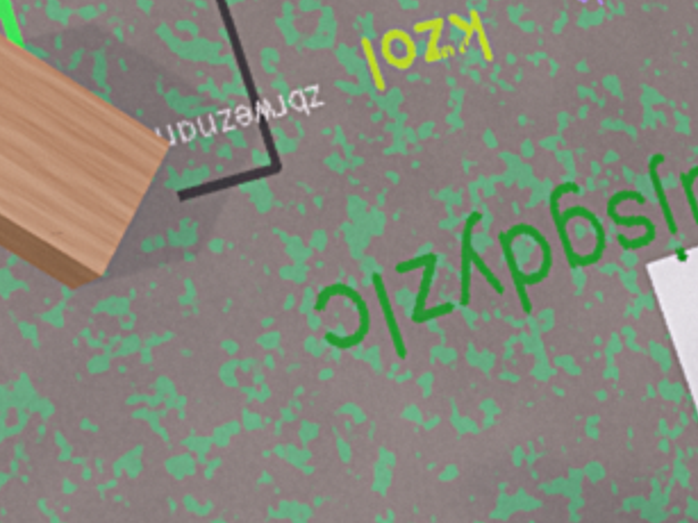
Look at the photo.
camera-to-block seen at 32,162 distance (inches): 9.3
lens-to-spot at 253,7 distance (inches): 10.8
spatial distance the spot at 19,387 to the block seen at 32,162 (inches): 1.3
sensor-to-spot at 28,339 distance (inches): 9.7
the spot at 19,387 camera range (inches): 9.6
